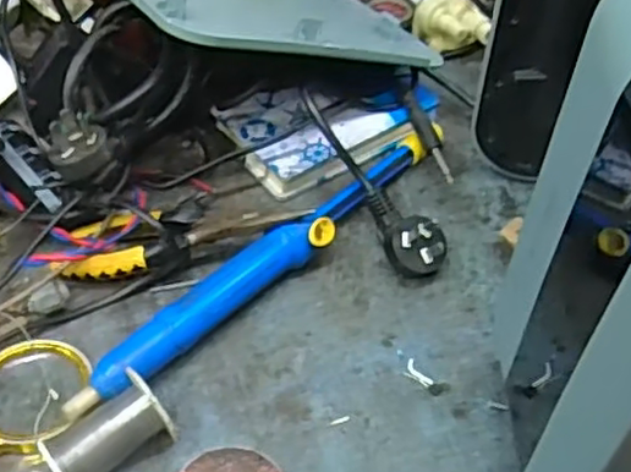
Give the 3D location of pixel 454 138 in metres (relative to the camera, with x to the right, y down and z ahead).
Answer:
(0.105, -0.074, 0.616)

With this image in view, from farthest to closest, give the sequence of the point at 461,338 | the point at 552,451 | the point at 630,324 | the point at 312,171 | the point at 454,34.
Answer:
the point at 454,34 > the point at 312,171 > the point at 461,338 > the point at 552,451 > the point at 630,324

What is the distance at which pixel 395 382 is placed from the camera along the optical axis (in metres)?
0.460

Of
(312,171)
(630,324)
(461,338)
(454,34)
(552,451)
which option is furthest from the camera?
(454,34)

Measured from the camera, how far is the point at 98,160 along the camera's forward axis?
0.461 meters

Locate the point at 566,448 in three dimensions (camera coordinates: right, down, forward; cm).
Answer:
(10.1, 8.5, 32.4)

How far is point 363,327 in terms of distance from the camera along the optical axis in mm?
489

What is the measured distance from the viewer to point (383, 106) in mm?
592

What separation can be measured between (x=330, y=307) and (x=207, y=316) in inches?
3.26

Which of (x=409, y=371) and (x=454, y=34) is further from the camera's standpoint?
(x=454, y=34)

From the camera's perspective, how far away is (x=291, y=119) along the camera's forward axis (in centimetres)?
58.0

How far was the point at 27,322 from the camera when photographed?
18.99 inches

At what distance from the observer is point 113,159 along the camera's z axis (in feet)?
1.548

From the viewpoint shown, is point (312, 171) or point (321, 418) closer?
point (321, 418)

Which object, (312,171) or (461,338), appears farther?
(312,171)

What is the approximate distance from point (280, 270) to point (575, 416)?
0.229 metres

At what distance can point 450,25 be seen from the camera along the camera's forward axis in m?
0.670

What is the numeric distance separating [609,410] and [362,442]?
16.9 centimetres

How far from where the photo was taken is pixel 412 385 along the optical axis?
1.506ft

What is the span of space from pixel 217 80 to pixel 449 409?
29.8 centimetres

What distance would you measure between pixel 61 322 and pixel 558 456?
304 mm

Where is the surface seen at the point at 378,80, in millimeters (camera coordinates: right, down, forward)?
(46, -116, 601)

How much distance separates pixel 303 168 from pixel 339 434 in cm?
19.5
